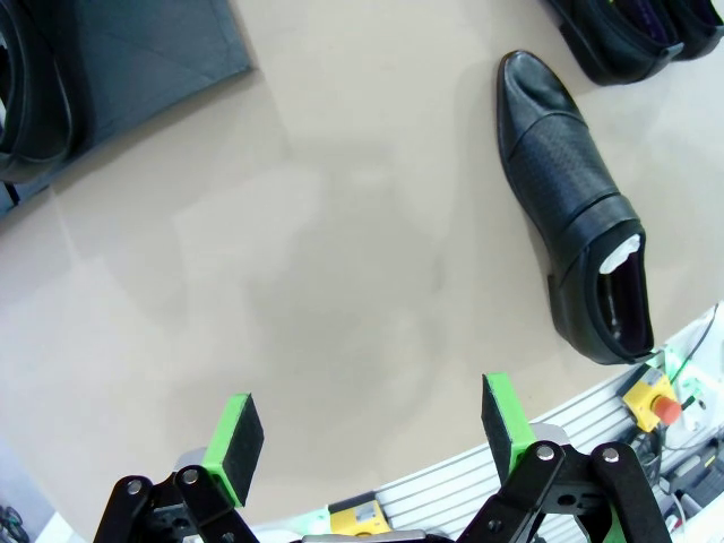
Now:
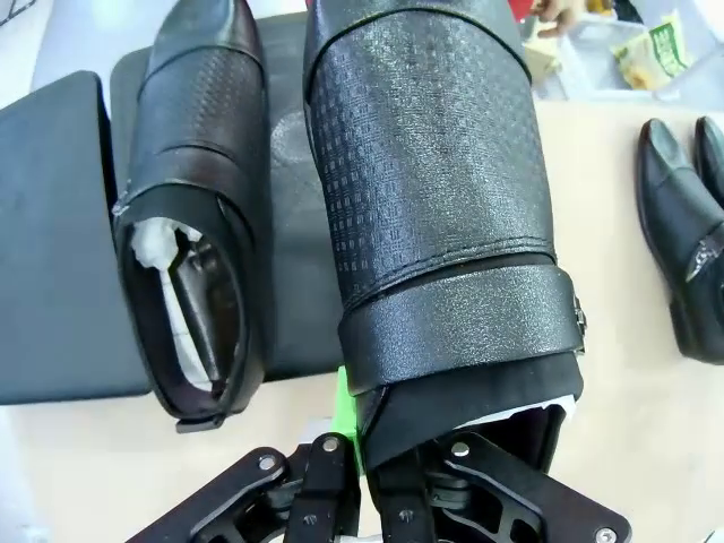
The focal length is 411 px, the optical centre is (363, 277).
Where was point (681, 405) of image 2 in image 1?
[608, 142]
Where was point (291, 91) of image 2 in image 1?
out of view
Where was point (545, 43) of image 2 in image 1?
out of view
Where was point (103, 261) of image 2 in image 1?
out of view
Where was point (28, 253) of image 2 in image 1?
out of view
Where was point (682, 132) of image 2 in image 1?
out of view
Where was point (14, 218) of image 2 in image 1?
out of view
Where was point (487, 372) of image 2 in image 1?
on the gripper
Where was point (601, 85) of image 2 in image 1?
out of view
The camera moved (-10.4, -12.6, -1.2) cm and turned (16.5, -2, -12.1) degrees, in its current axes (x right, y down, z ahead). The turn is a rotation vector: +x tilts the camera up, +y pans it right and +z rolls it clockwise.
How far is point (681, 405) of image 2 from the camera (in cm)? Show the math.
Match in image 1: (608, 142)
Lens distortion: too large to triangulate
Depth ≈ 35.4 cm
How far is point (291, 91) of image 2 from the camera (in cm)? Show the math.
Match in image 1: out of view, so can't triangulate
Depth ≈ 24.8 cm
